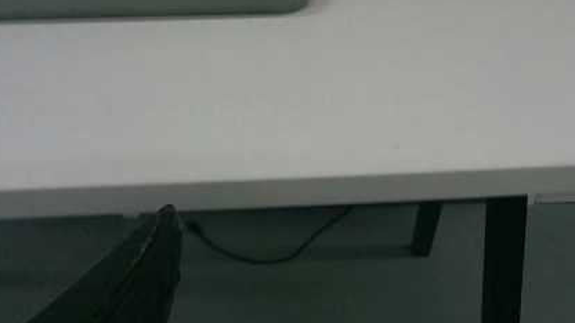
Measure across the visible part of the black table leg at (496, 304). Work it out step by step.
Physical size ≈ 4.1 cm
Edge pixels: (481, 304), (521, 306)
Size in pixels = √((521 − 481)² + (306 − 304)²) = 40 px
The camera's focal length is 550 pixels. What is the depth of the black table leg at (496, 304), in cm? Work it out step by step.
Distance = focal length × physical size / size in pixels = 550 × 4.1 / 40 = 56.4 cm
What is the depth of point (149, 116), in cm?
33.7
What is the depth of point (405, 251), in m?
1.225
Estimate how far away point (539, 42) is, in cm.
42.8
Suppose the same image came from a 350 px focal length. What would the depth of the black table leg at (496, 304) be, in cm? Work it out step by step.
Distance = focal length × physical size / size in pixels = 350 × 4.1 / 40 = 35.9 cm
